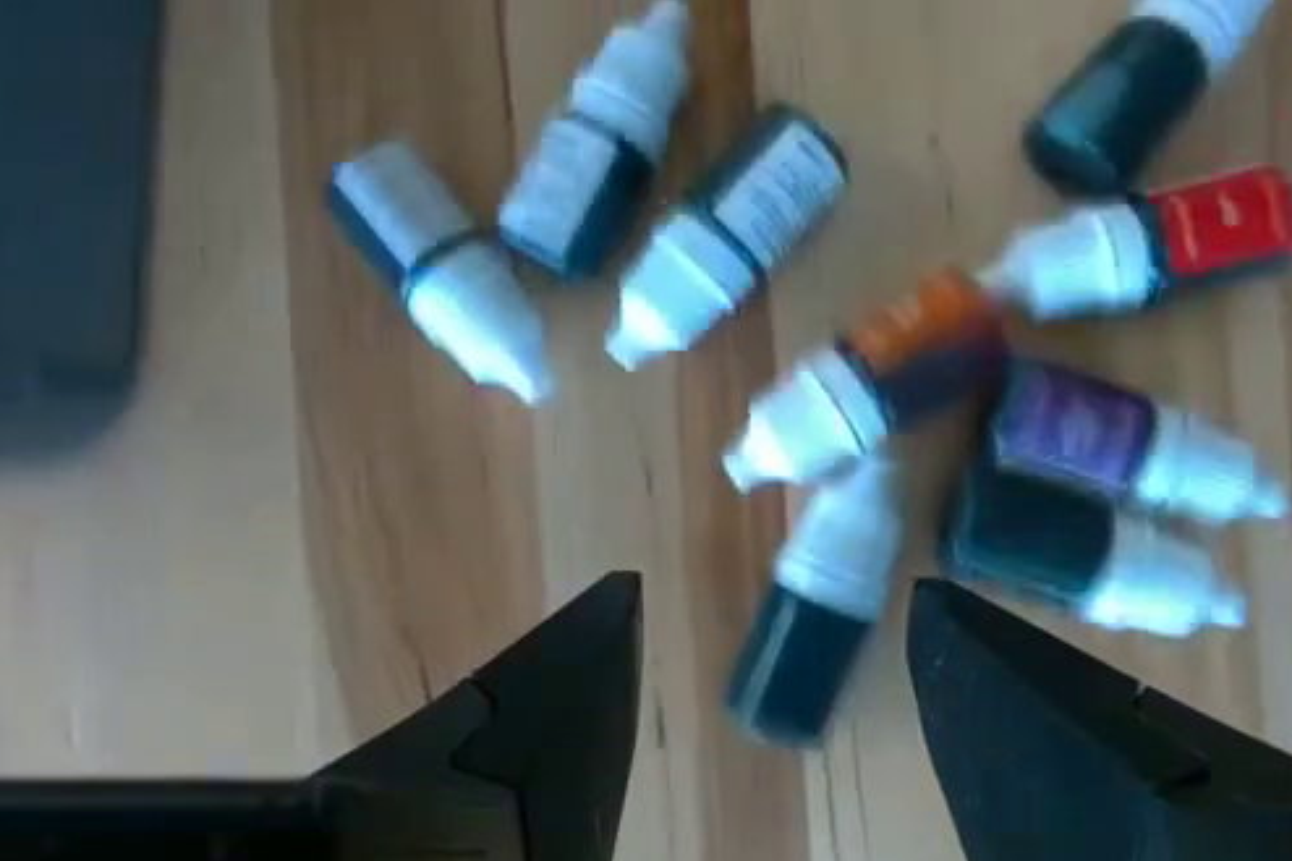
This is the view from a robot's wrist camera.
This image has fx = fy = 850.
**Question:** Quick check: width of the dark label at pixel (1071, 425)? A rough figure will do.
**Answer:** 2 cm

**Question:** Compute the norm of the vector from the dark bottle at pixel (1165, 56) to the white cap at pixel (689, 281). A rough figure will do.
**Answer:** 8 cm

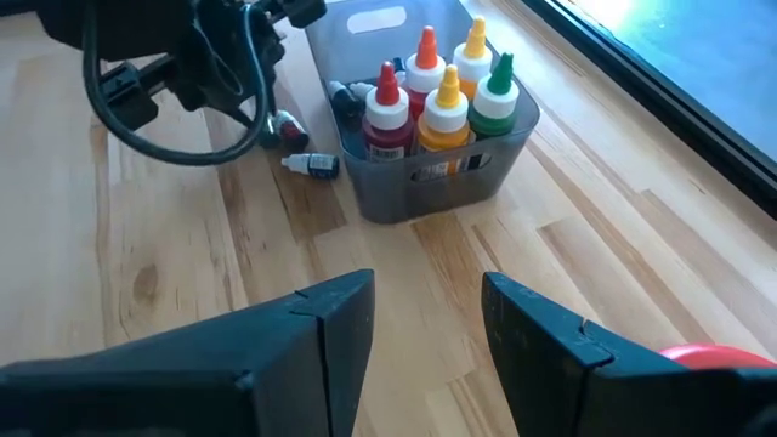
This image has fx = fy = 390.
**Question:** Compute the norm of the vector from the red-capped bottle at pixel (386, 125) to the dark grey rectangular plastic bin at pixel (395, 198). A rough figure will do.
**Answer:** 6 cm

